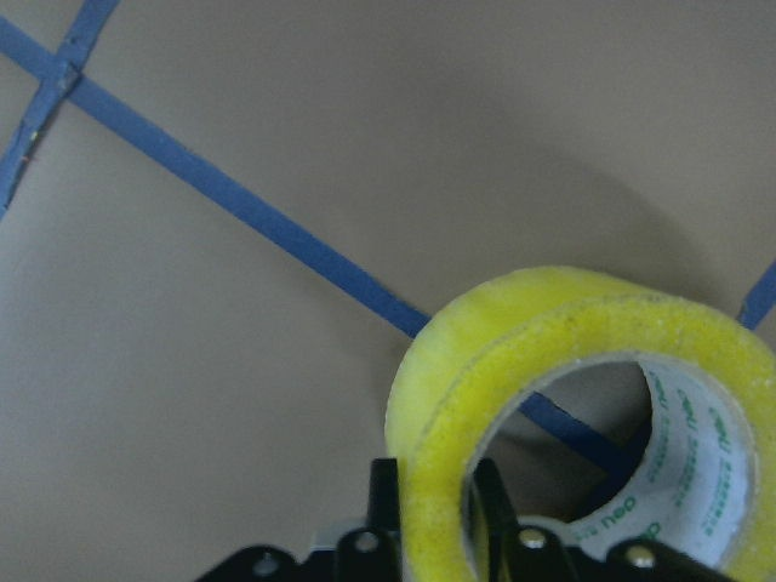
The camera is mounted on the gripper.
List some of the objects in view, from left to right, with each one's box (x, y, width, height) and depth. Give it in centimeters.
- blue tape strip: [0, 0, 119, 218]; 18.8 cm
- blue tape strip: [0, 19, 429, 318]; 19.0 cm
- blue tape strip: [519, 393, 110, 80]; 19.9 cm
- blue tape strip: [575, 418, 77, 101]; 20.0 cm

